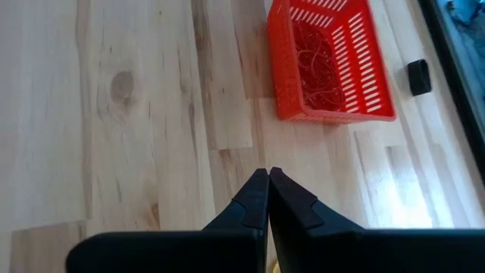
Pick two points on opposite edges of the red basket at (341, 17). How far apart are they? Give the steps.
Physical span ~ 11.4 cm
Opposite edges: (272, 63), (381, 58)
Span in pixels = sqrt((381 - 272)**2 + (63 - 58)**2) = 109 px
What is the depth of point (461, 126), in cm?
38.2
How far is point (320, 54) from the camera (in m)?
0.291
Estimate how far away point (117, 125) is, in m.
0.193
